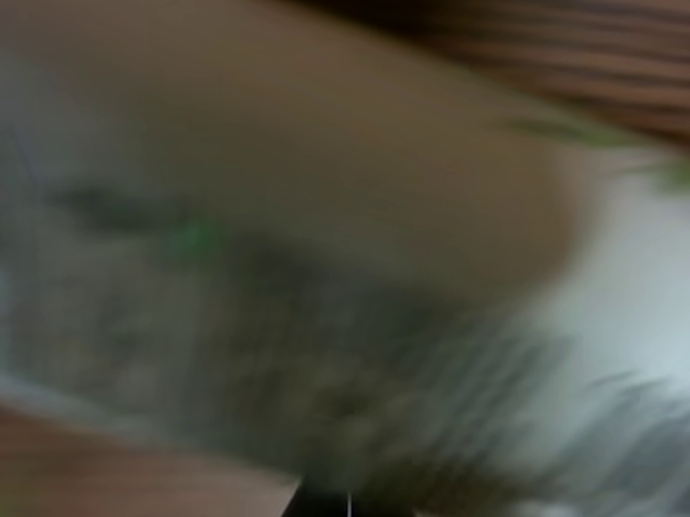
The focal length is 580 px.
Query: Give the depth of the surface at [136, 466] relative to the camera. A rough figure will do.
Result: ~5 inches
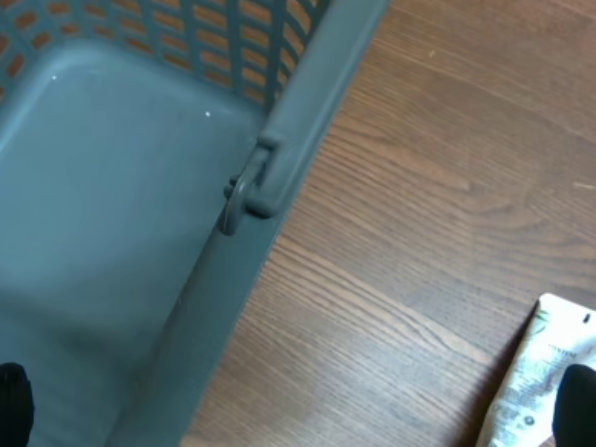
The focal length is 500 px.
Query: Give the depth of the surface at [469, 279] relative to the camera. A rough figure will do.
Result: ~16 inches
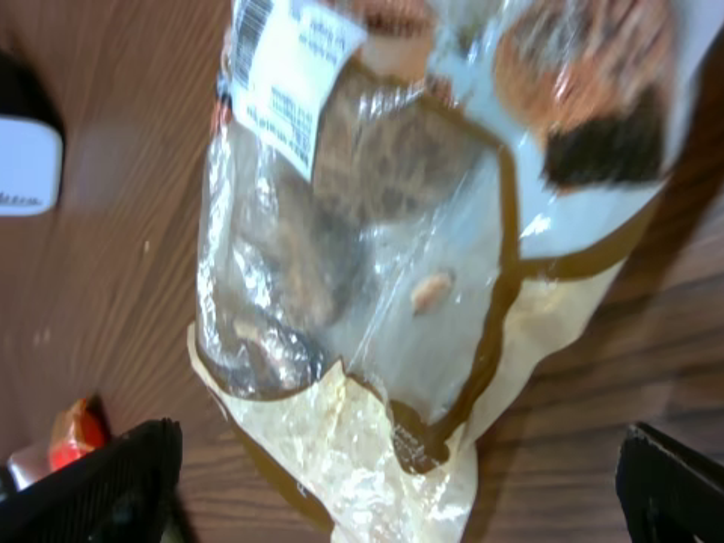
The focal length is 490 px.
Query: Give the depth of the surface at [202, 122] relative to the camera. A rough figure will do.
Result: ~9 inches
